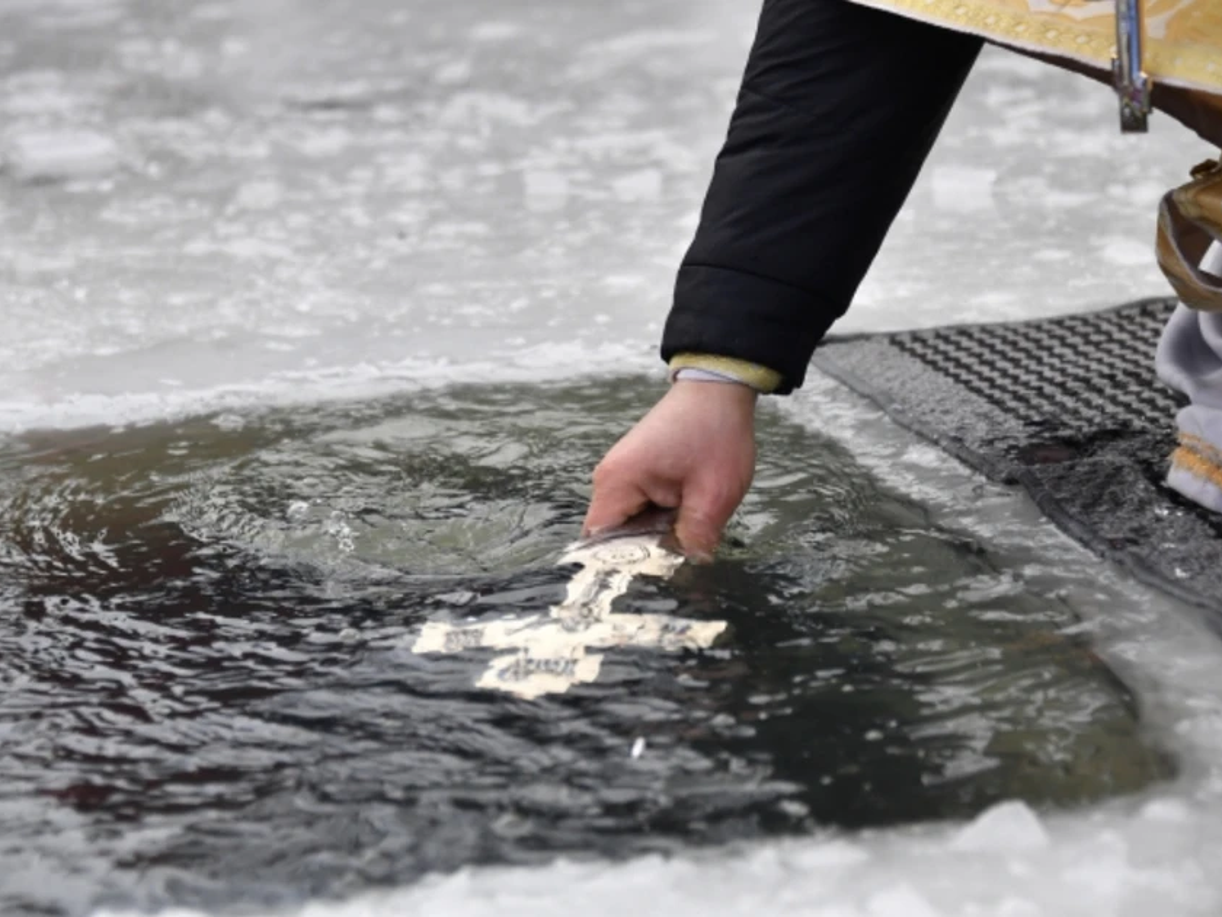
- Give me the depth of the white cross located at (576, 625).
A: 0.84 metres
B: 1.84 metres
- B
- distance from camera to the jacket cuff located at (747, 322)?
A: 1.35 metres
B: 1.97 metres
- B
- Order the spot at pixel (15, 748) and the spot at pixel (1051, 427) by distance to the camera: which is closest?
A: the spot at pixel (1051, 427)
B: the spot at pixel (15, 748)
- B
